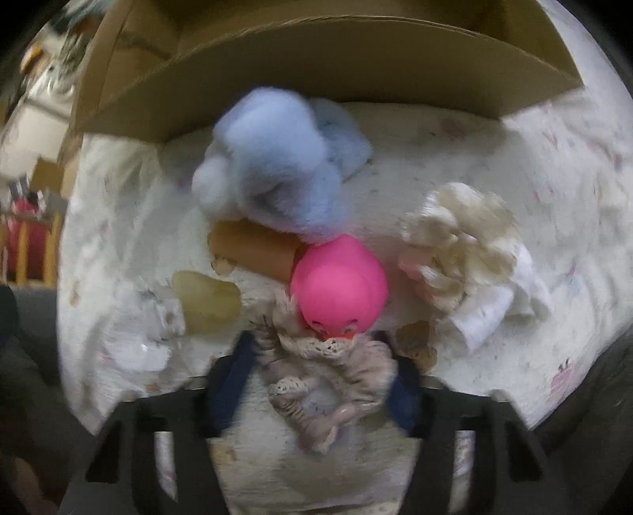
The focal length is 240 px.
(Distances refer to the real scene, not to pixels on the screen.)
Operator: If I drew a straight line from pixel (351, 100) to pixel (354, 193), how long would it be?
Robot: 5.6 cm
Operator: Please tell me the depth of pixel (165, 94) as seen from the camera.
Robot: 6.8 cm
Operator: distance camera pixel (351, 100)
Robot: 10.6 cm
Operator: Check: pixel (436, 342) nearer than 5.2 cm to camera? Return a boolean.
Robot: False
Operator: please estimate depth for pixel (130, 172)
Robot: 12.4 cm
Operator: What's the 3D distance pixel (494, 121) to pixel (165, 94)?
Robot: 17.6 cm
